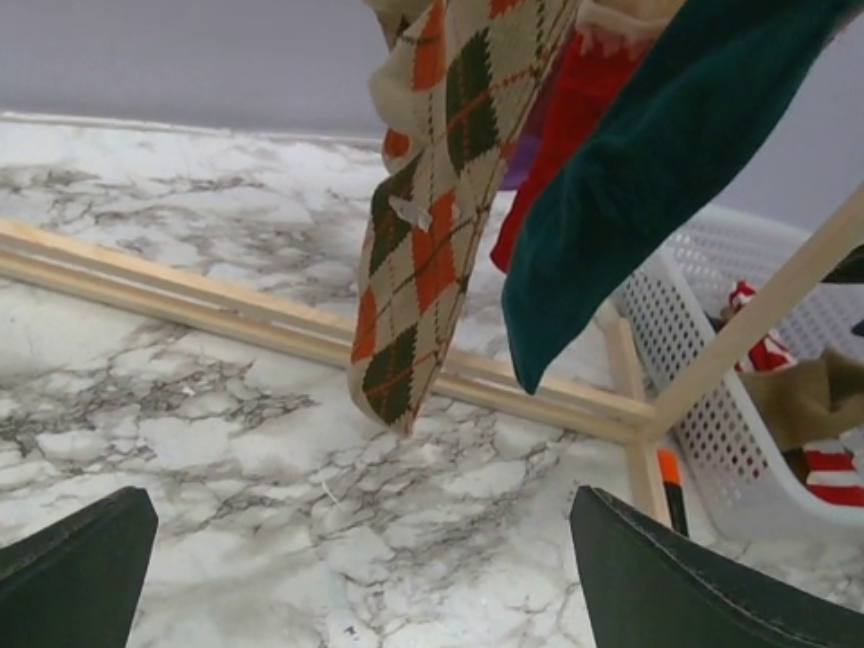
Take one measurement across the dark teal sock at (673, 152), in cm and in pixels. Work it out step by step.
Physical span ≈ 6.4 cm
Edges: (612, 104), (721, 190)
Span in pixels = √((721 − 612)² + (190 − 104)²) = 139 px
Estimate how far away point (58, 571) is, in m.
0.106
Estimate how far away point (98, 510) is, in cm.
12.6
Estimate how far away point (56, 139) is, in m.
0.596
